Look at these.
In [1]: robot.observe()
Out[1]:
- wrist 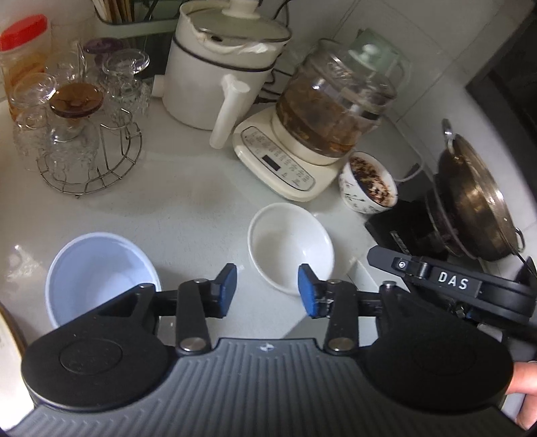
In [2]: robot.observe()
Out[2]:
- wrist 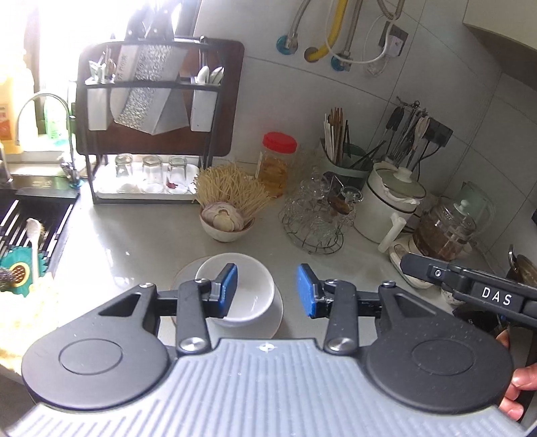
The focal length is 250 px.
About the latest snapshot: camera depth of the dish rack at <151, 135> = 50.7 cm.
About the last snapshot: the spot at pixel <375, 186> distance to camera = 64.4 cm.
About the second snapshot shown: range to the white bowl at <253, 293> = 41.0 cm.
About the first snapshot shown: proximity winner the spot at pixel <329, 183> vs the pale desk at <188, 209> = The pale desk at <188, 209>.
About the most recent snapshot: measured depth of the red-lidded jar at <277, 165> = 67.5 cm.
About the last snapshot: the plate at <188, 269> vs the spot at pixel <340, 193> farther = The spot at pixel <340, 193>.
